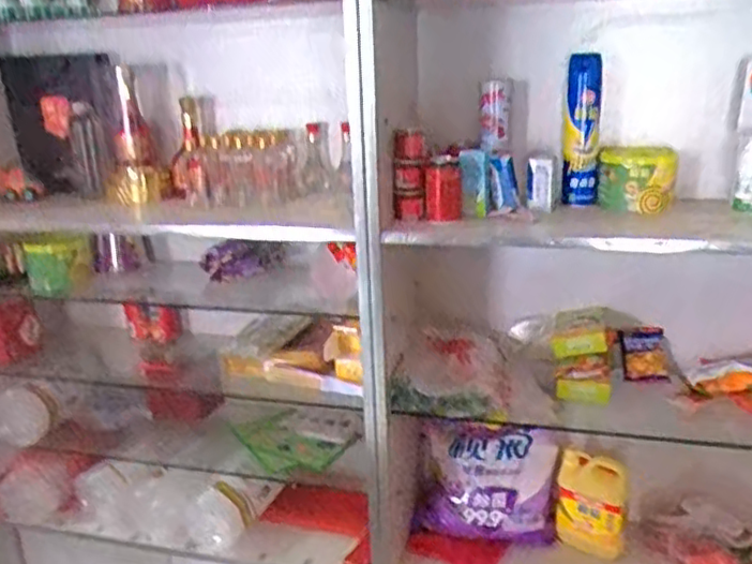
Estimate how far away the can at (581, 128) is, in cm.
129.6
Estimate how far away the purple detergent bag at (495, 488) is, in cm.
157.9
